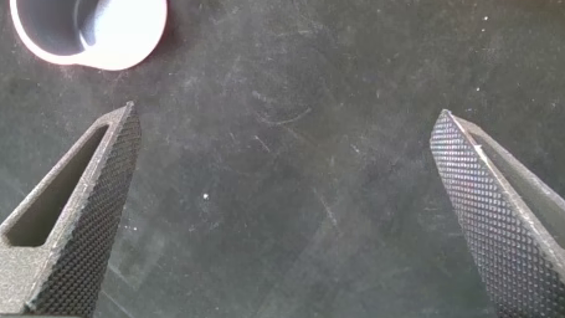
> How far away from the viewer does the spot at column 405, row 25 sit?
24.3 cm
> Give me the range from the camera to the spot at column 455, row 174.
11.7 cm
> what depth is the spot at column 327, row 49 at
25.4 cm
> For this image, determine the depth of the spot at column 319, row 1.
25.3 cm
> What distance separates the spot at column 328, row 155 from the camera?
25.9 cm
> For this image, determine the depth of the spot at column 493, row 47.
23.4 cm
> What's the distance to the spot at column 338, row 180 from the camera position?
25.8 cm
